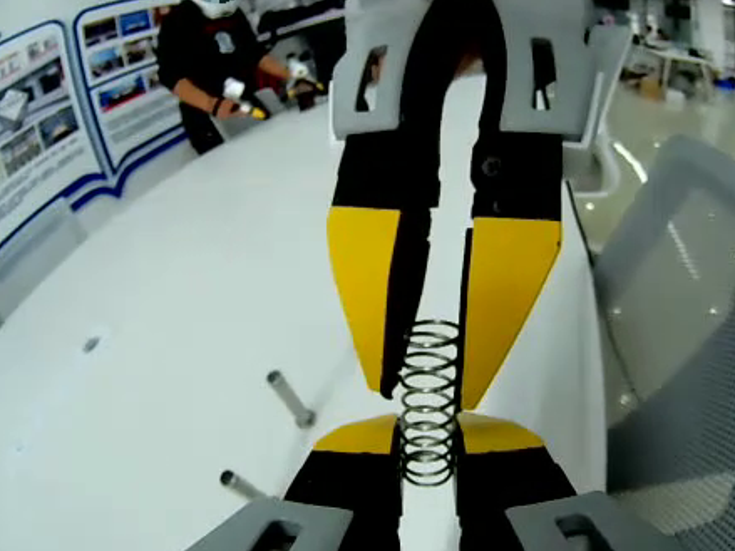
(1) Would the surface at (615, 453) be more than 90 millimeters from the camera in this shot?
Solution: yes
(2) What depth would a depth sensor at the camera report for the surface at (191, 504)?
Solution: 209 millimeters
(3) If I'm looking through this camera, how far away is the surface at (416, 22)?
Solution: 90 millimeters
